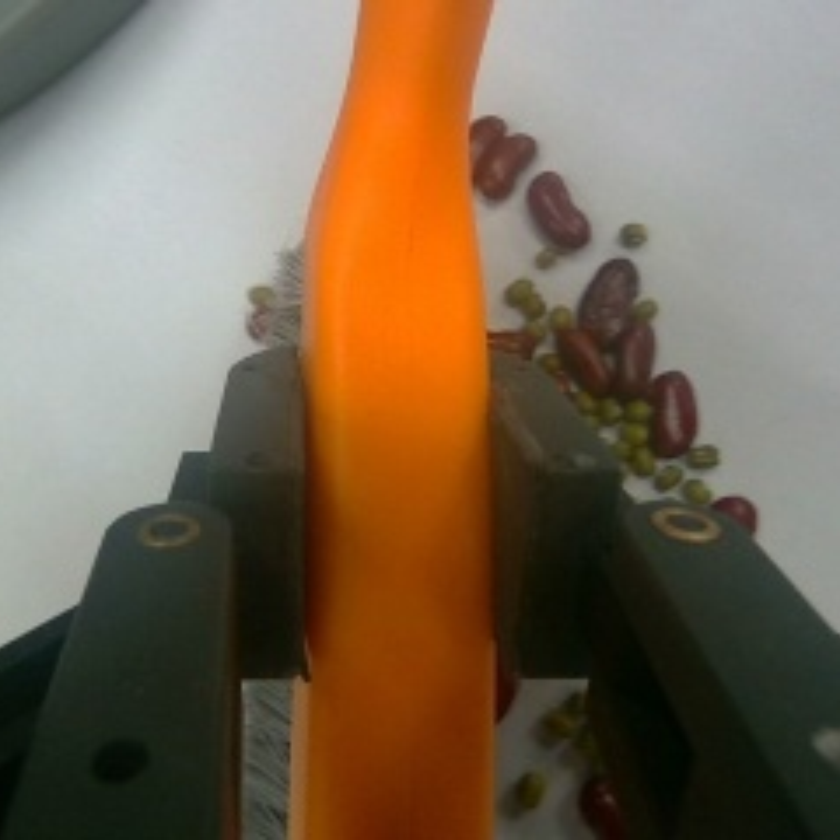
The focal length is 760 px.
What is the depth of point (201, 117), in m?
0.187
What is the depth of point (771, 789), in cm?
4.6
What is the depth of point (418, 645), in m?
0.084
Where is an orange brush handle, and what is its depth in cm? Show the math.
Position in the image: (393, 740)
Endpoints: (309, 420), (484, 420)
Span in the image = 484 - 309 = 175 px
Actual span ≈ 2.0 cm
Depth = focal length · actual span / span in the image = 760 · 2.0 / 175 = 8.7 cm
